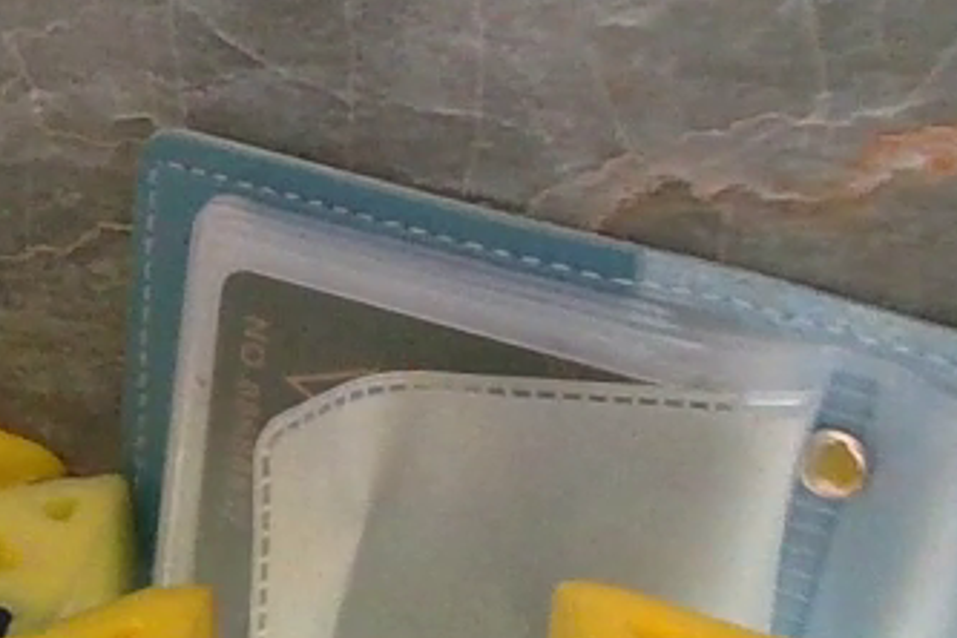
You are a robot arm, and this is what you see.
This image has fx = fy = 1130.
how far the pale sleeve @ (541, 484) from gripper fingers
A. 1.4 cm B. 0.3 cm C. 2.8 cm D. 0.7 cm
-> C
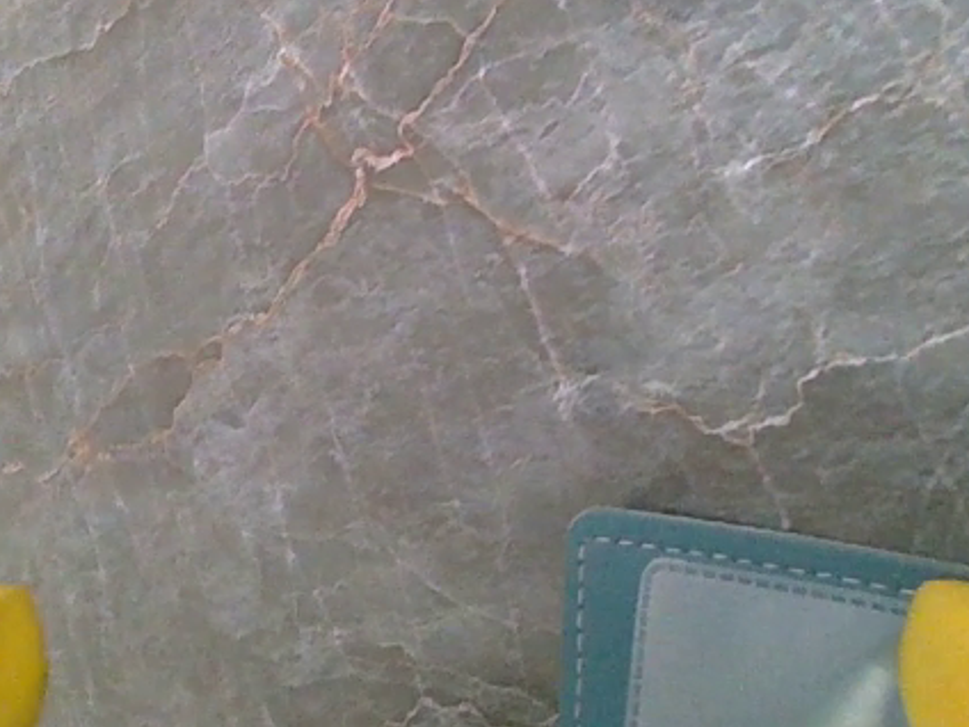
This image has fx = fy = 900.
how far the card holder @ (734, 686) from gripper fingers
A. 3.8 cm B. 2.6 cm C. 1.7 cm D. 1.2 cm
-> A
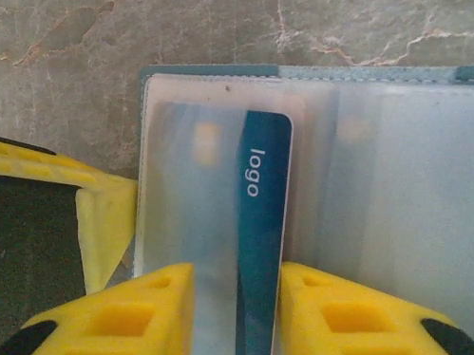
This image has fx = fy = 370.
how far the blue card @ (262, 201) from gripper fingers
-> 2.1 cm
